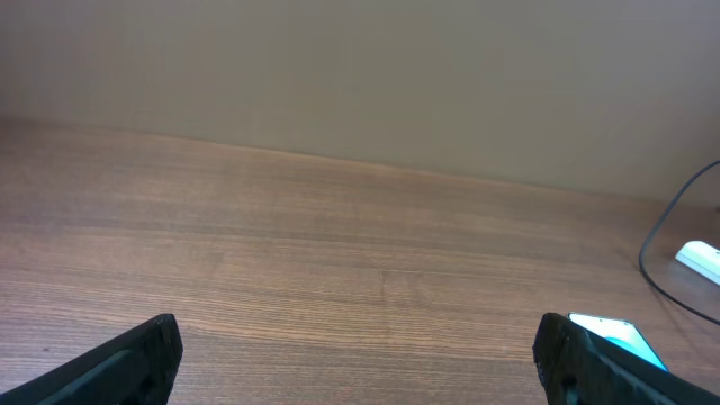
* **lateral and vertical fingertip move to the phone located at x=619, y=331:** Right by 10.0 inches; down by 7.8 inches
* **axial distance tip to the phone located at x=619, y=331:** 7.7 inches
